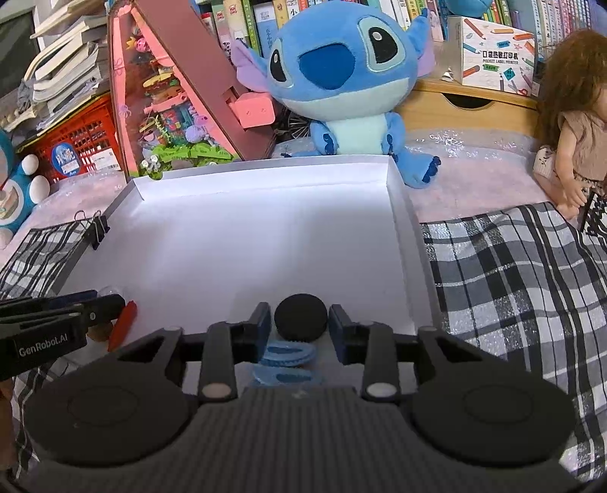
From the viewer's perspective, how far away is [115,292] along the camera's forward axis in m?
0.204

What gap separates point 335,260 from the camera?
0.207 m

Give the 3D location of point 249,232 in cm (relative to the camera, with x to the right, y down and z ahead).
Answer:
(-4.4, -0.8, 24.0)

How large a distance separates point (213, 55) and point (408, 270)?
0.967 ft

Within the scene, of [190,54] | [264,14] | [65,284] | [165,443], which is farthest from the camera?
[264,14]

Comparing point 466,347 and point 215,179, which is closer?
point 466,347

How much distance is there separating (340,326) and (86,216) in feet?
1.266

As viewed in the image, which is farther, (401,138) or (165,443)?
(401,138)

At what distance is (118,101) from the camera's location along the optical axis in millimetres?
233

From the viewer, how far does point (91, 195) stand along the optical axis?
0.353 metres

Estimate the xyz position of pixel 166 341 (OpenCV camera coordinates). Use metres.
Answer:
(-0.040, 0.030, 0.074)

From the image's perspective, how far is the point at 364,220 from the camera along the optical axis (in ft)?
0.767

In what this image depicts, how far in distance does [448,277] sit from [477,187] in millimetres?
131

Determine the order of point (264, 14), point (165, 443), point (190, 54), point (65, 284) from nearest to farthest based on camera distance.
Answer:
point (165, 443) < point (65, 284) < point (190, 54) < point (264, 14)

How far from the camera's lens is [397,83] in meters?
0.207

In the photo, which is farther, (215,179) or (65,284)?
(215,179)

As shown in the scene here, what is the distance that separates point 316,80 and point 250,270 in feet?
0.538

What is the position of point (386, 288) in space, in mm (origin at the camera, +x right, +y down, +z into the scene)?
(59, 31, 185)

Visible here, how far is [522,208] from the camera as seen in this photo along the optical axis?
201 millimetres

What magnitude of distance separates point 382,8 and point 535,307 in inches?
14.79

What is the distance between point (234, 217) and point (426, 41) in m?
0.270

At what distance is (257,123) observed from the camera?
11.05 inches

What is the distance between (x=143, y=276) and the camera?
0.716 ft
